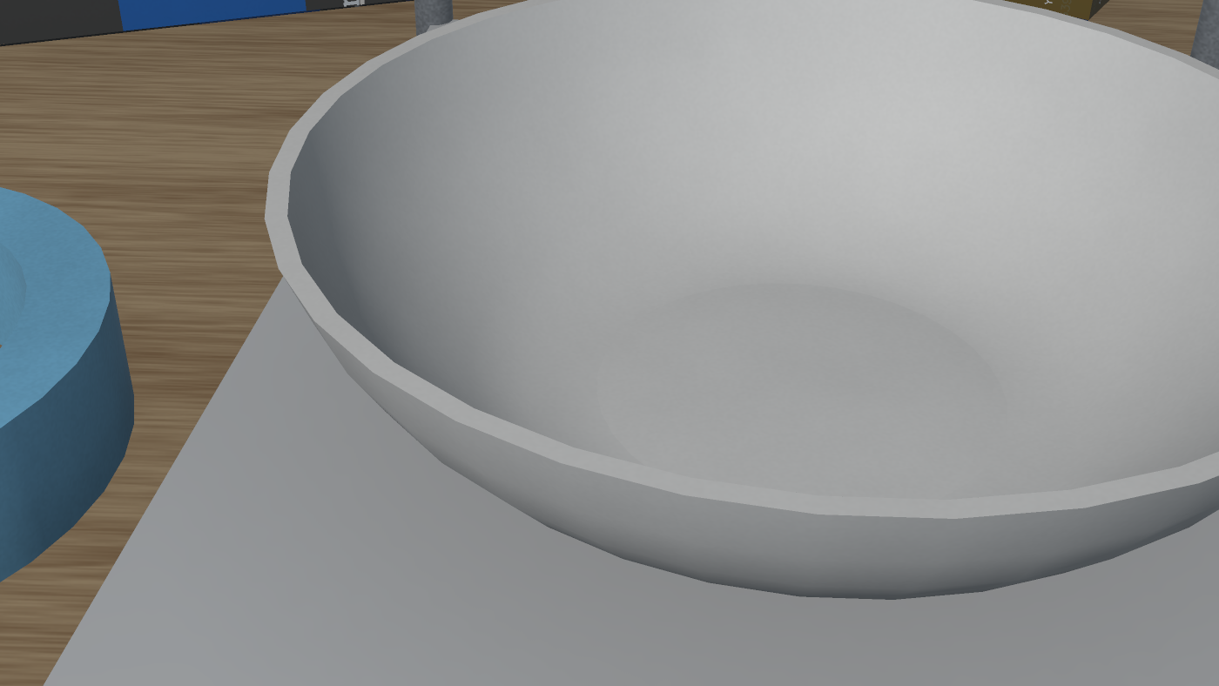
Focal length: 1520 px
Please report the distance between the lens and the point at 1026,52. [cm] 27
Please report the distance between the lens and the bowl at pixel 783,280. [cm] 27
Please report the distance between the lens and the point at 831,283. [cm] 26
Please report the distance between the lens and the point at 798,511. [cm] 15
